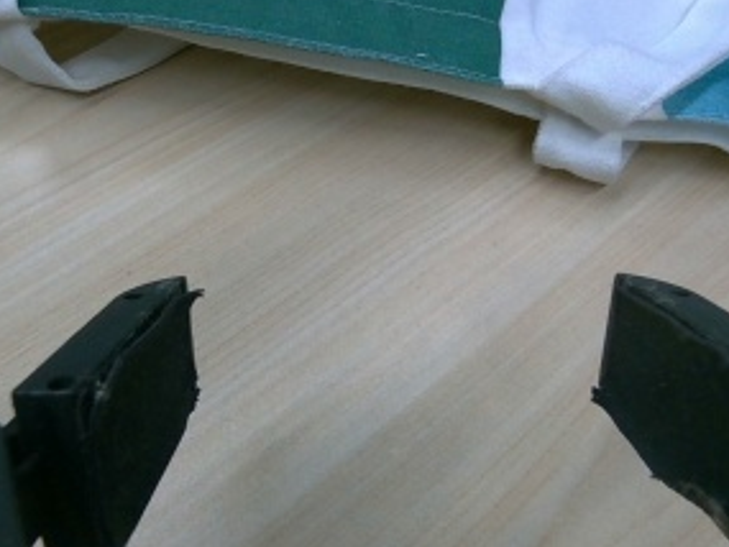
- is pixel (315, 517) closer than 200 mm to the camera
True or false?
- True
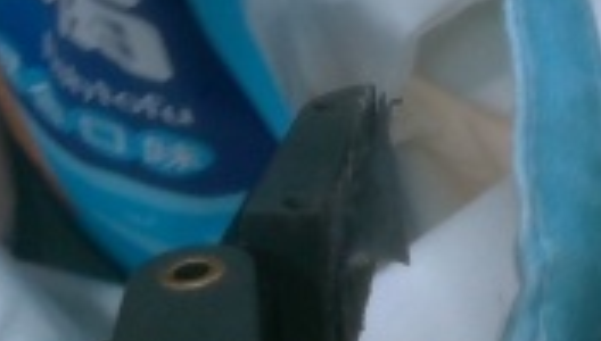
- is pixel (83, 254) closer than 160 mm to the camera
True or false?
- False
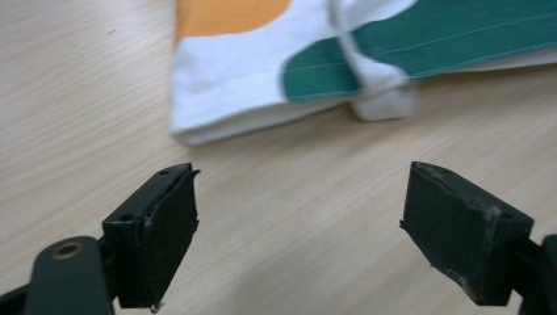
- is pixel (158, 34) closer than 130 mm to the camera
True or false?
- False
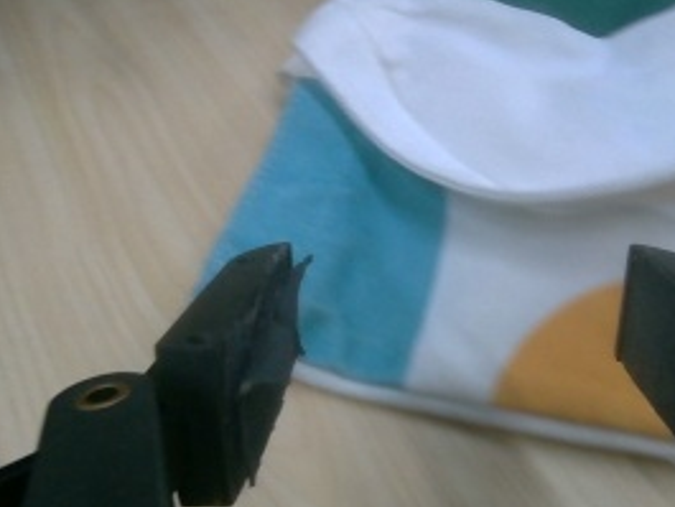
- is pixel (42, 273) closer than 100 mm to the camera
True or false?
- False
